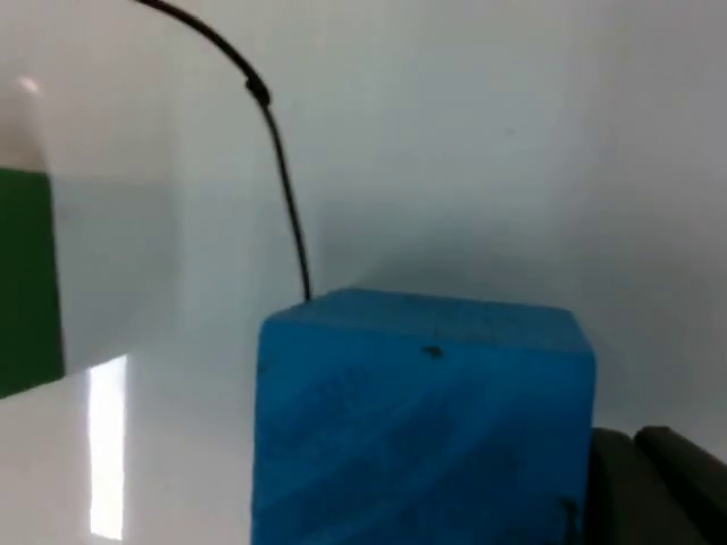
What is the depth value of the green cube at x=23, y=284? No need to be exact. Answer: 15 cm
What's the distance from my viewpoint to the surface at x=282, y=483? No need to be exact. Answer: 10 cm
What's the camera's distance to the blue cube at x=420, y=420? No need to be exact. Answer: 10 cm
Identify whichever of the surface at x=379, y=328 and the surface at x=487, y=300 lies farther from the camera. Answer: the surface at x=487, y=300
